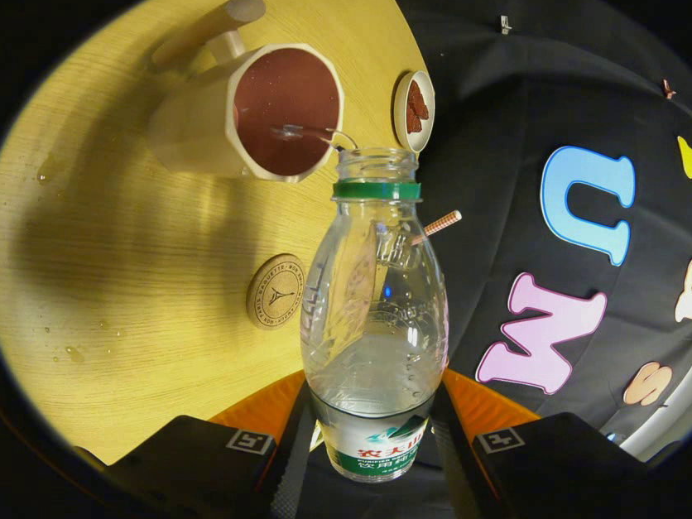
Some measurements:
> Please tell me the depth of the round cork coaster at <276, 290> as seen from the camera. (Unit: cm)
approx. 28.1 cm
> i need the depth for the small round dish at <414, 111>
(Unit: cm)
approx. 49.2 cm
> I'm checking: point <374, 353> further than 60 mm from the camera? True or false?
true
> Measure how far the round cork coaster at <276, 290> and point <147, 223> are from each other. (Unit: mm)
approx. 161 mm
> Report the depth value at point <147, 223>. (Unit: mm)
approx. 149 mm
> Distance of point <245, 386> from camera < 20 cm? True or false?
false
